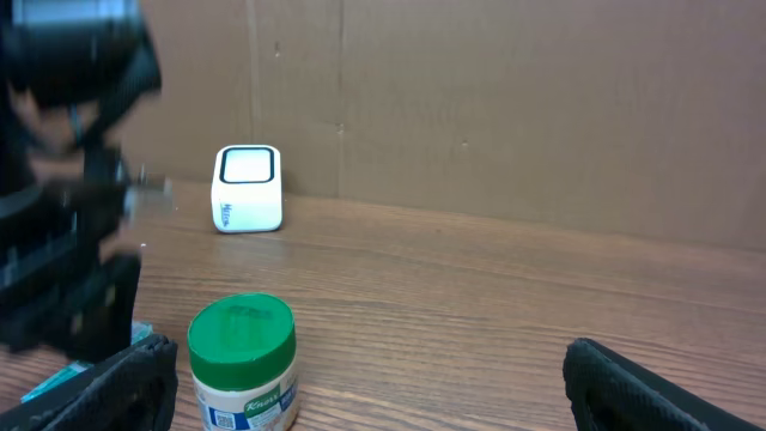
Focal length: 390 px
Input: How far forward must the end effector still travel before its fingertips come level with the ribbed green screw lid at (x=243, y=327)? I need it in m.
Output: around 0.122 m
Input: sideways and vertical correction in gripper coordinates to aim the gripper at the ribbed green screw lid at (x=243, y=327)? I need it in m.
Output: left: 0.087 m, down: 0.097 m
